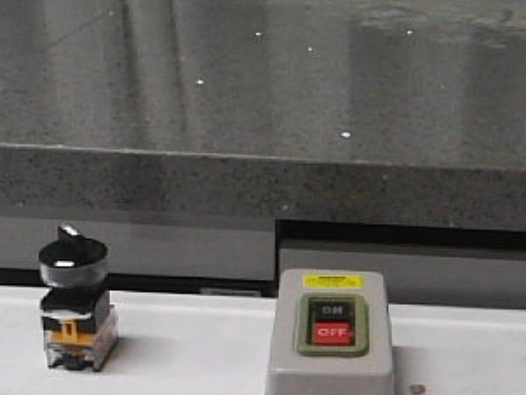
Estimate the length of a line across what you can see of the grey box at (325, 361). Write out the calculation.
Physical size: about 5.7 cm
Edges: (269, 357), (394, 366)
Size in pixels = sqrt((394 - 269)^2 + (366 - 357)^2) = 125 px
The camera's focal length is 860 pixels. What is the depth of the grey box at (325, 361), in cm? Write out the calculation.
Depth = focal length * physical size / size in pixels = 860 * 5.7 / 125 = 39.2 cm
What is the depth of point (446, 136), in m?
0.55
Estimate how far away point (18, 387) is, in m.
0.45
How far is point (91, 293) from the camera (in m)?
0.45
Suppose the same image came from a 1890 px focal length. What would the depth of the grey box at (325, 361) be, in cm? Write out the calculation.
Depth = focal length * physical size / size in pixels = 1890 * 5.7 / 125 = 86.2 cm
